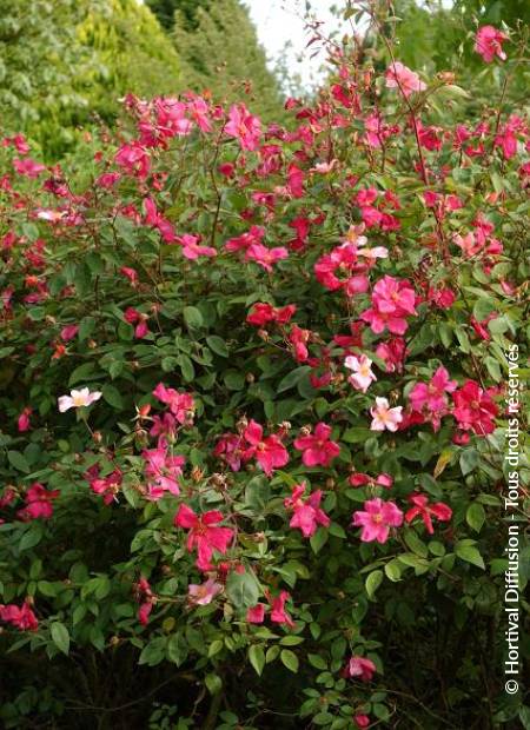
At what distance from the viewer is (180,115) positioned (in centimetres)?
235

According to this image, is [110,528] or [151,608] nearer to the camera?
[151,608]

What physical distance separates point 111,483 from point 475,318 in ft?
2.40

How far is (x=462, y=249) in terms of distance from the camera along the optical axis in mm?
2104

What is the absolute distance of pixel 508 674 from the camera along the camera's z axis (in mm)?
2145

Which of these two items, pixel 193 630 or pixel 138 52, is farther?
pixel 138 52

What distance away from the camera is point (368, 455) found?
6.44 feet

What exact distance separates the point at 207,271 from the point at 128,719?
1.01 meters

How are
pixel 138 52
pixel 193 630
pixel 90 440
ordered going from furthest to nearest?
pixel 138 52, pixel 90 440, pixel 193 630

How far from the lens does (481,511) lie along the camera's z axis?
6.20 feet

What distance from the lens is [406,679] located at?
2.41m

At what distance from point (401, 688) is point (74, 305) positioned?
1060mm

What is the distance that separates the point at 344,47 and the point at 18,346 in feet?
3.25

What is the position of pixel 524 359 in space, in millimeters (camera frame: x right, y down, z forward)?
(522, -11, 2205)

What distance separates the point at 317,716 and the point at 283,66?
27.1 feet

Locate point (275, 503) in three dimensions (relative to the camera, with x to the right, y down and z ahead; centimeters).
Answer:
(2, 23, 182)

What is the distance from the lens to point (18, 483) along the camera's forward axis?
2.28 m

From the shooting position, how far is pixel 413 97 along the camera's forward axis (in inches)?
91.4

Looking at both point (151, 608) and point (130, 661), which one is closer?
point (151, 608)

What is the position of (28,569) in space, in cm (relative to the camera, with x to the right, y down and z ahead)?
(-47, 41, 220)

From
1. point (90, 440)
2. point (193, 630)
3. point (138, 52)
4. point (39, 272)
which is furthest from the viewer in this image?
point (138, 52)

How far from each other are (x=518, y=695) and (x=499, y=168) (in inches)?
45.8

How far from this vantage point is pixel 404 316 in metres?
2.02
